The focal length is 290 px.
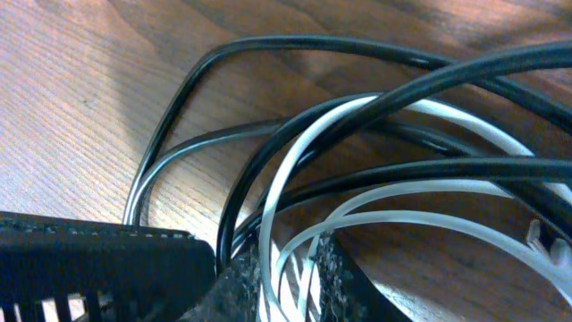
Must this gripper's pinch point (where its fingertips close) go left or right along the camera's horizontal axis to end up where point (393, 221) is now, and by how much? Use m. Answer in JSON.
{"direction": "right", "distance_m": 0.032}

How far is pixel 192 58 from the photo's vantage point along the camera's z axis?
10.9 cm

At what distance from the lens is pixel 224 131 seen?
10.6cm

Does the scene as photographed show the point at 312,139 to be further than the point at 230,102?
No

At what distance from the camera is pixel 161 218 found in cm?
12.8

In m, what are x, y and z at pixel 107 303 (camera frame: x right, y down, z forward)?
(-0.038, 0.031, 0.063)

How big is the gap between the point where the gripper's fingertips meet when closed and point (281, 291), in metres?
0.016

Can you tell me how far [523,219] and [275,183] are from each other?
0.214ft

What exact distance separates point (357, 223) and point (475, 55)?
54 millimetres

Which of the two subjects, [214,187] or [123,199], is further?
[123,199]

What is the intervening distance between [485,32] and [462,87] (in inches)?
0.53

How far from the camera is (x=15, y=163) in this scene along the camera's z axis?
175mm

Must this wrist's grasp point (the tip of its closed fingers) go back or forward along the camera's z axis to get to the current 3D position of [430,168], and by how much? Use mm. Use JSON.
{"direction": "back", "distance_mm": 22}

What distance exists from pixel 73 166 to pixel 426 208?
16.5 cm

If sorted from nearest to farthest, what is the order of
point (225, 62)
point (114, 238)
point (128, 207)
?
point (114, 238) → point (225, 62) → point (128, 207)

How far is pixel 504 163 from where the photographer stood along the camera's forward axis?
2.52 inches

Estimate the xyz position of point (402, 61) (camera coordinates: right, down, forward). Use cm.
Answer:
(3.2, -2.7, 7.9)

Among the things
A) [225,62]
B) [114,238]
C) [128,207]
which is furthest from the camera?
[128,207]

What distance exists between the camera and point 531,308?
75mm

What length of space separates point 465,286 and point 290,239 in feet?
0.175

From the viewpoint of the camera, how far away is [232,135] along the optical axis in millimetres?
105

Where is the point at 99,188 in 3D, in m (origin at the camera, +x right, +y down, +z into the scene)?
(-0.092, 0.014, 0.144)

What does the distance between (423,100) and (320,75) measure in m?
0.031

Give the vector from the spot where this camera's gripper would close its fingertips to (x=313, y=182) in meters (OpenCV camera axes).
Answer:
(0.010, -0.028, -0.002)

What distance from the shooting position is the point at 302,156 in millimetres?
86

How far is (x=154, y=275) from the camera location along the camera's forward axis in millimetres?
67

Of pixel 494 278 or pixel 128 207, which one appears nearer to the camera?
pixel 494 278
